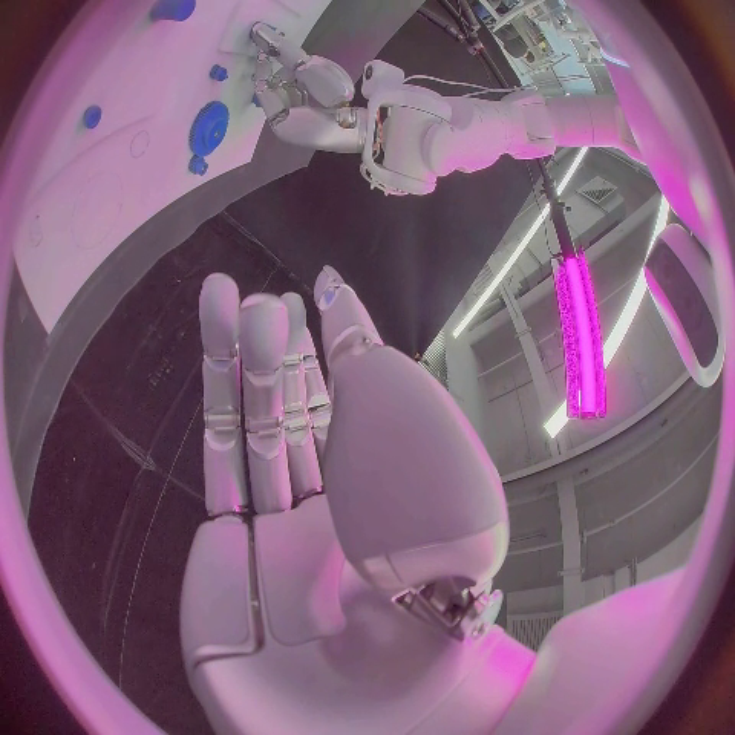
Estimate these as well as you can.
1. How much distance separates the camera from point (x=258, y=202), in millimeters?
833
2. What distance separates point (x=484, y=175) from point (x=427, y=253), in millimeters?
538
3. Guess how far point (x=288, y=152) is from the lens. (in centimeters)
42.4
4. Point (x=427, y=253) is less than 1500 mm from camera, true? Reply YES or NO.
YES
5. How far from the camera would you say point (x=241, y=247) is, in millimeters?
915
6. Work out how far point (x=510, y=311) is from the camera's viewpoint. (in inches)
84.8
